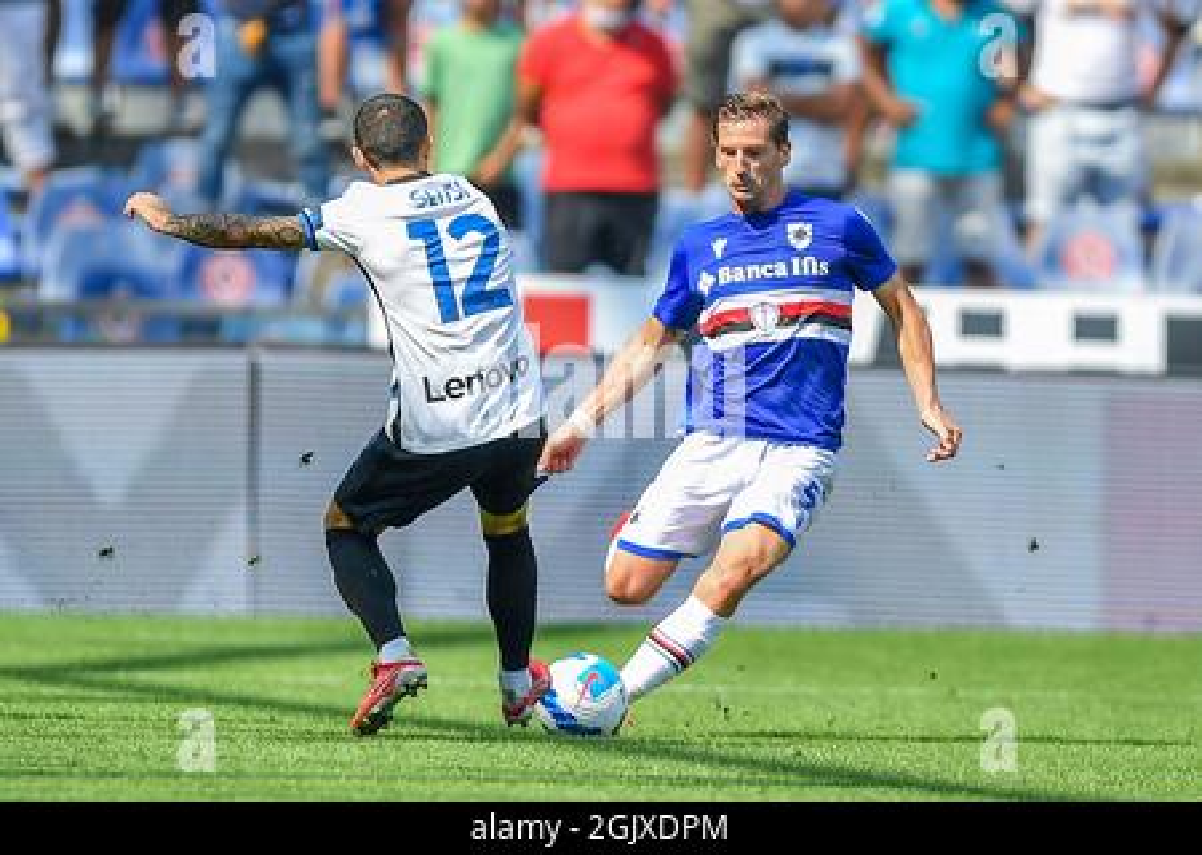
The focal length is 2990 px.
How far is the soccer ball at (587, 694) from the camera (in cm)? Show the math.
Edges: (536, 703), (627, 703)
Physical size ≈ 30.2 cm
Size in the image = 627 − 536 = 91 px
Depth = focal length × physical size / size in the image = 2990 × 30.2 / 91 = 992.3 cm
